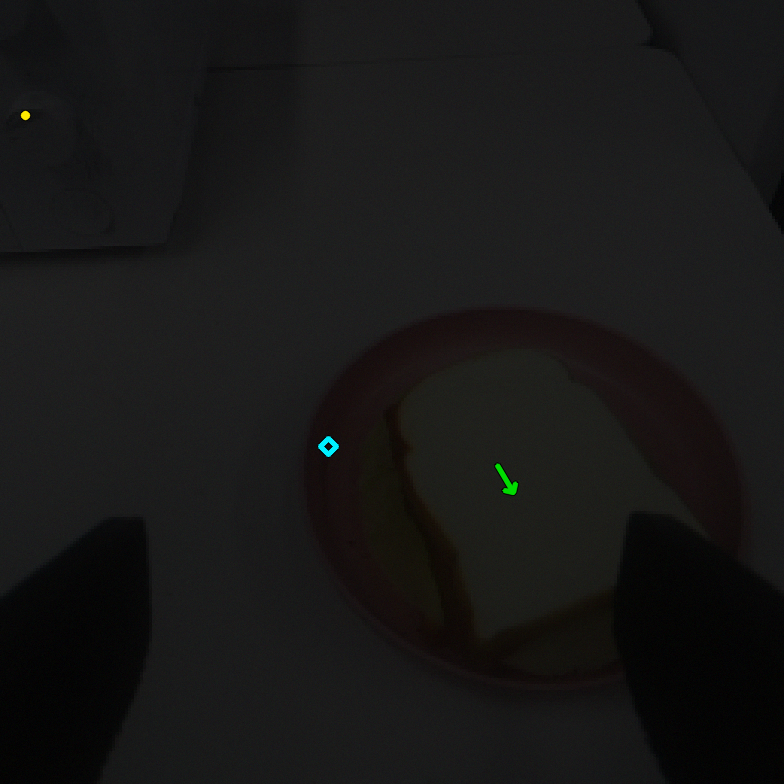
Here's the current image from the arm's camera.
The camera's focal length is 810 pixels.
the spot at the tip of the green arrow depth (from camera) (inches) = 13.8
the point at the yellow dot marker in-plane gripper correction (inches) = 7.1 to the left / 1.5 up
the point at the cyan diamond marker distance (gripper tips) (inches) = 11.6
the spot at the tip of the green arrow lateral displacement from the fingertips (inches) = 2.4 to the right
